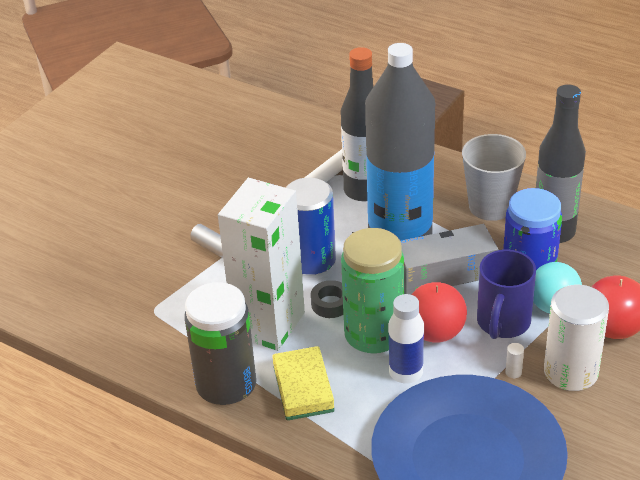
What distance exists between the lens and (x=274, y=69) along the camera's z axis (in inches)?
146.51

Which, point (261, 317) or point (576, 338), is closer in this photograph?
point (576, 338)

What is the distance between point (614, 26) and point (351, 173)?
2307 millimetres

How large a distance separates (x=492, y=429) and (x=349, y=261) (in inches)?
10.17

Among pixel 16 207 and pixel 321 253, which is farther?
pixel 16 207

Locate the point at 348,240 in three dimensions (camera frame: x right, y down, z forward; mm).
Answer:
(34, 1, 1488)

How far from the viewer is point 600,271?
1.649 m

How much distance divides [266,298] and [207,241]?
0.718 feet

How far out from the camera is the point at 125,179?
72.50 inches

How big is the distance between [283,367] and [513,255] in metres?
0.322

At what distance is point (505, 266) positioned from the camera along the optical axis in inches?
61.95

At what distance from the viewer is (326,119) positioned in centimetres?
193.2

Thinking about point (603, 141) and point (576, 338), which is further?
point (603, 141)

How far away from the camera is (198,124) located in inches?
76.26

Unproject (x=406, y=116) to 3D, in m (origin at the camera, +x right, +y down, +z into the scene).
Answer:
(0.106, -0.152, 1.523)

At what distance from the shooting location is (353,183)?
1.763 meters

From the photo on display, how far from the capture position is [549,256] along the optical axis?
1607 millimetres

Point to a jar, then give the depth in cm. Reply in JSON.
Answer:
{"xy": [370, 287], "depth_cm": 147.2}
